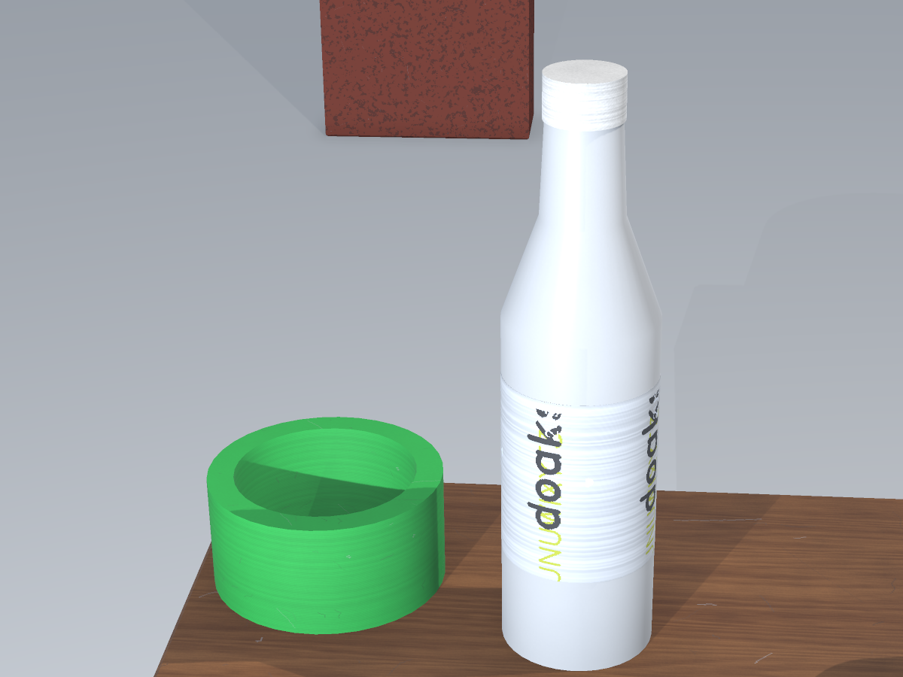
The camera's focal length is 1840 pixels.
Of the bottle at <580, 395> and the point at <827, 406>, the one farther from the camera is the point at <827, 406>.
The segment joining the point at <827, 406> and the point at <527, 226> has a length of 0.8 m.
The distance from the camera to the point at <582, 274> is 0.7 m.
Of the two, the point at <266, 420> and the point at <138, 224>, the farther is the point at <138, 224>.
The point at <101, 173> lies at roughly 3.3 m from the camera.
The front-to-back separation from the point at <326, 342> back to the point at <527, 226> is 0.4 m.
Measured point to point, the point at <266, 420> and the bottle at <580, 395> are 1.8 m apart.
